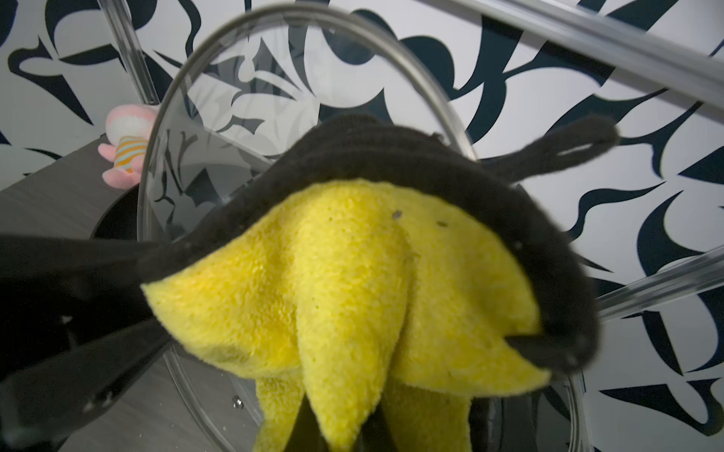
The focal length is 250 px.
The z-distance from the camera to point (x=80, y=368) is 9.3 cm.
In this photo, of point (x=493, y=42) and point (x=149, y=53), the more distant one is point (x=149, y=53).
The distance from the camera to point (x=50, y=156) minus the distance to point (x=615, y=31) comes out to 25.1 cm.
The Euclidean distance from point (x=381, y=182) to point (x=505, y=33) measures 41.0 cm.
Point (x=381, y=182) appears at a camera distance of 6.9 cm.
The Euclidean distance from point (x=615, y=31) to point (x=50, y=156) measures 97.2 cm.
